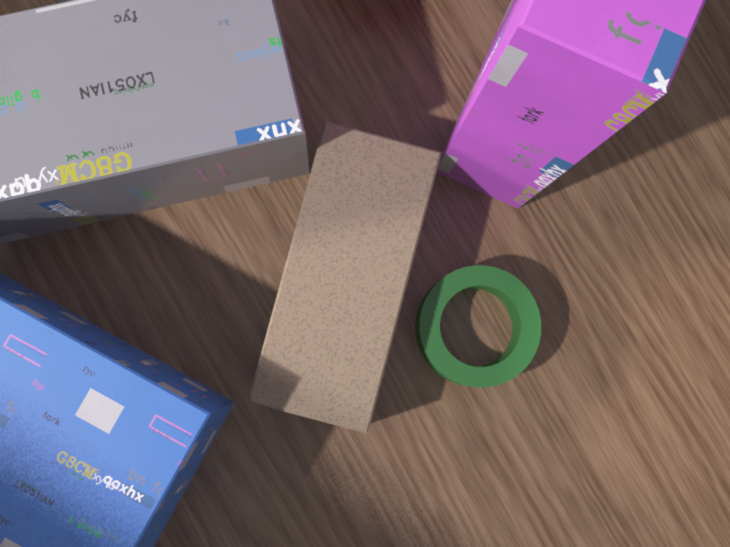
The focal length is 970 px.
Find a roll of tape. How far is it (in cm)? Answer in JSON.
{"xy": [516, 308], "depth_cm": 38.3}
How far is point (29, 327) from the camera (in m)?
0.313
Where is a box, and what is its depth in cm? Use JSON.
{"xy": [345, 277], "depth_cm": 35.7}
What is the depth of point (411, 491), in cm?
39.3
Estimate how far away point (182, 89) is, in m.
0.327
